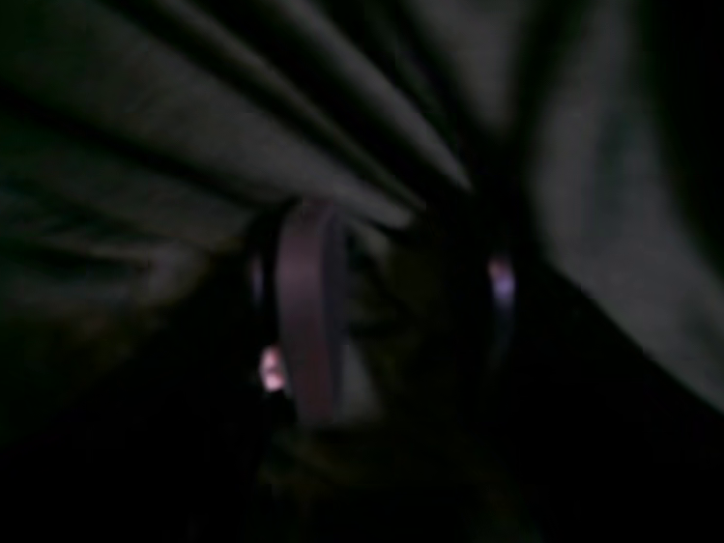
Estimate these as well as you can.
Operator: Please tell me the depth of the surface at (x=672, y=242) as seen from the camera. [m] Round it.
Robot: Approx. 0.10 metres.
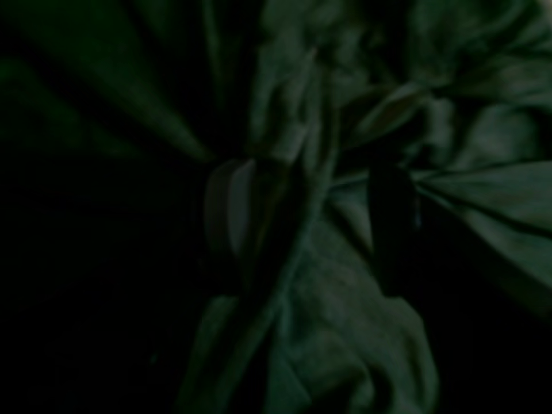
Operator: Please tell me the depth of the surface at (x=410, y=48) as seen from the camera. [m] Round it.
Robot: Approx. 0.15 metres.
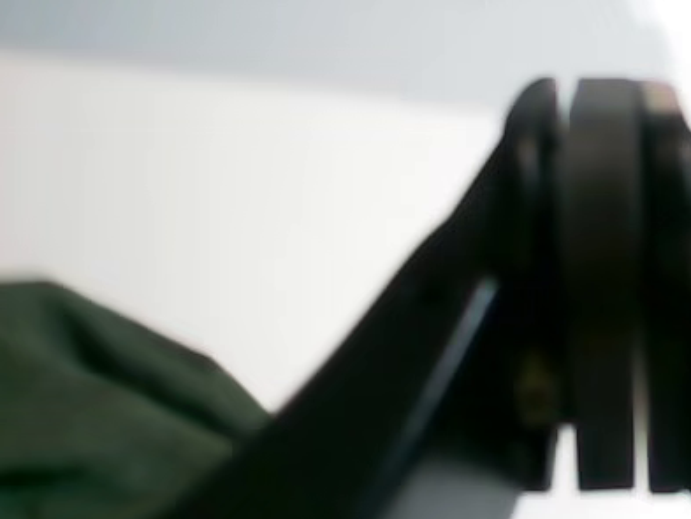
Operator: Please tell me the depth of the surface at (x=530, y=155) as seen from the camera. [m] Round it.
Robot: Approx. 0.10 metres.
